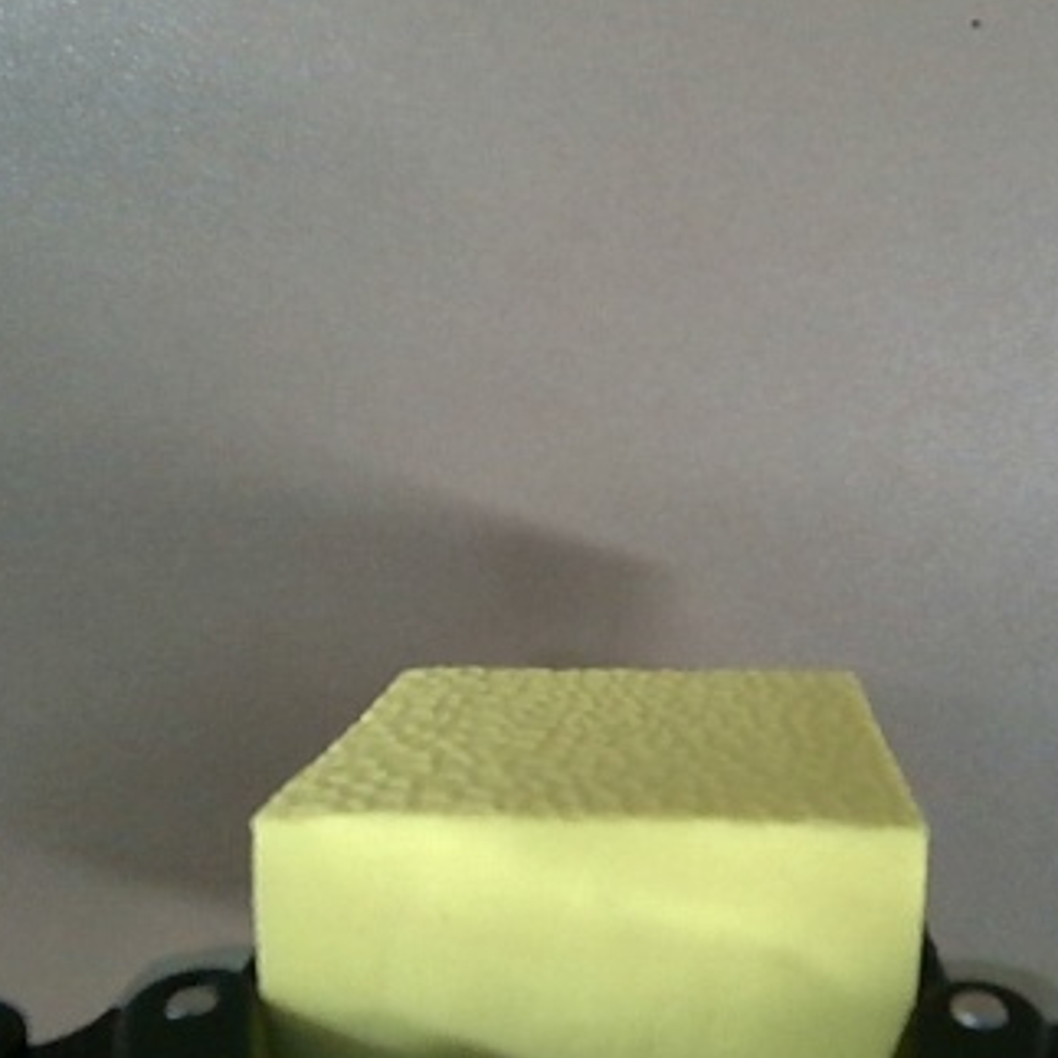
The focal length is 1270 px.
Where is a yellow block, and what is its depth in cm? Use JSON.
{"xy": [591, 918], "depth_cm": 11.3}
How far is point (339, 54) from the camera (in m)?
0.205
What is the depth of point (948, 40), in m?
0.214
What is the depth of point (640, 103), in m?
0.210
